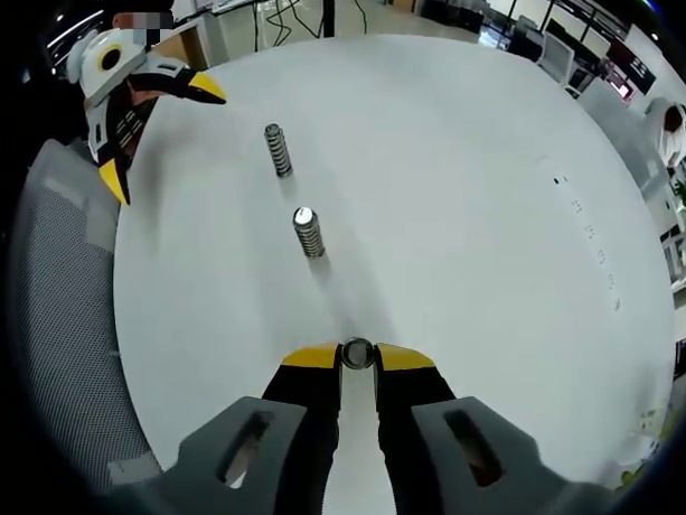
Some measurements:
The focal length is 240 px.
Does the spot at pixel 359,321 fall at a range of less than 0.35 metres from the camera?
Yes
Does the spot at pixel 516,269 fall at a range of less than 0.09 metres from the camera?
No
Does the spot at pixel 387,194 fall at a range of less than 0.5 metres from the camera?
Yes
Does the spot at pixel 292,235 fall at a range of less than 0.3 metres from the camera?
Yes
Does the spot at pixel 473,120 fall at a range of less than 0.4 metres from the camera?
Yes
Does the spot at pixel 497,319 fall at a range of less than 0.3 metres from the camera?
Yes
